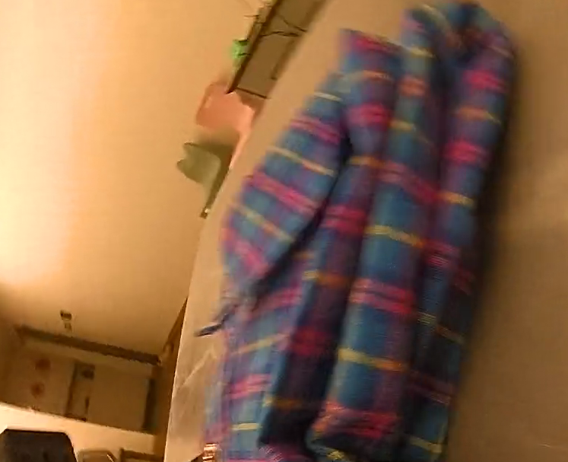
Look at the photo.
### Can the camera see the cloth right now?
Yes.

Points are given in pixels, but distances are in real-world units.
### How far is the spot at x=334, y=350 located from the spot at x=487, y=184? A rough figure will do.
Approximately 7 centimeters.

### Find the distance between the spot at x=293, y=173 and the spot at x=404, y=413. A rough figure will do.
Approximately 9 centimeters.

